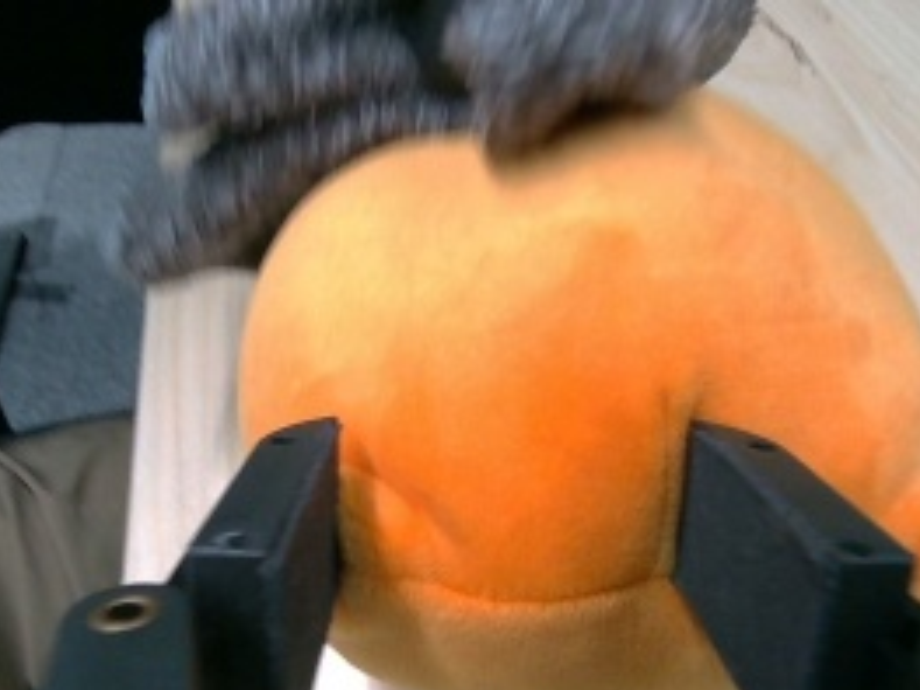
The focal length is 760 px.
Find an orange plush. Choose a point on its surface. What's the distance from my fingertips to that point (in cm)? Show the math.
Where the fingertips would meet: at (497, 464), depth ≈ 11.2 cm
Orange plush: at (603, 288), depth ≈ 8.8 cm
Forward = object depth − fingertip depth = 8.8 − 11.2 = -2.4 cm
Right of the fingertips ≈ 1.0 cm
Down from the fingertips ≈ -2.2 cm
Total distance = √(forward² + right² + down²) = √((-2.4)² + 1.0² + (-2.2)²) = 3.4 cm
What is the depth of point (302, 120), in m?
0.145
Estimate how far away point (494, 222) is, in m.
0.091
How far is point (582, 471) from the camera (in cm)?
8.8
